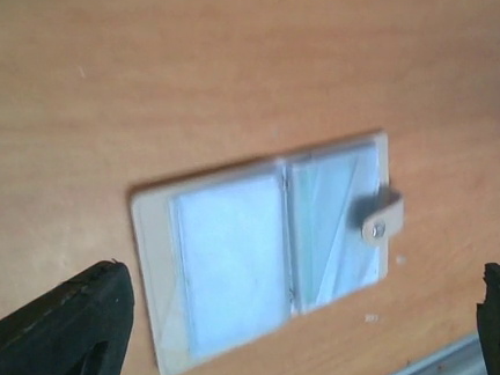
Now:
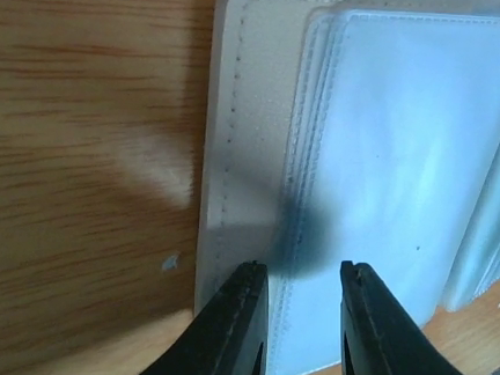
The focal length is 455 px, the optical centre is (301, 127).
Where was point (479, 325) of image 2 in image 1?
[354, 332]
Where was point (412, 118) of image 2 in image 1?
[215, 225]
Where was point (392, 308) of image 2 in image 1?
on the gripper
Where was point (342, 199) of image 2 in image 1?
[189, 263]
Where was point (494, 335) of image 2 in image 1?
[376, 339]
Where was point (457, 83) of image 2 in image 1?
[236, 206]
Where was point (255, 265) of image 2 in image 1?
on the gripper
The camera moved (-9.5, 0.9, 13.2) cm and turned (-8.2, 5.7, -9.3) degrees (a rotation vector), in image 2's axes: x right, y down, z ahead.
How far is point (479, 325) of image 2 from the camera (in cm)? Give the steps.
Same point in image 1: (354, 332)
Lens distortion: small
Without the rotation = (354, 332) rotated by (8.2, -5.7, 9.3) degrees = (280, 260)
Disparity in x = 280 − 479 = -199 px
Pixels from centre = 280 − 301 = -21 px
Depth = (focal length × move right − pixels from centre × move ahead) ÷ disparity = (455 × (-9.5) − (-21) × 13.2) ÷ (-199) = (-4322.5 − (-277.2)) ÷ (-199) = -4045.3 ÷ (-199) = 20.3 cm
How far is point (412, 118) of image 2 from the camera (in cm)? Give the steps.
Same point in image 1: (215, 225)
Lens distortion: small
Without the rotation = (215, 225) rotated by (8.2, -5.7, 9.3) degrees = (160, 141)
Disparity in x = 160 − 412 = -252 px
Pixels from centre = 160 − 301 = -141 px
Depth = (focal length × move right − pixels from centre × move ahead) ÷ disparity = (455 × (-9.5) − (-141) × 13.2) ÷ (-252) = (-4322.5 − (-1861.2)) ÷ (-252) = -2461.3 ÷ (-252) = 9.8 cm
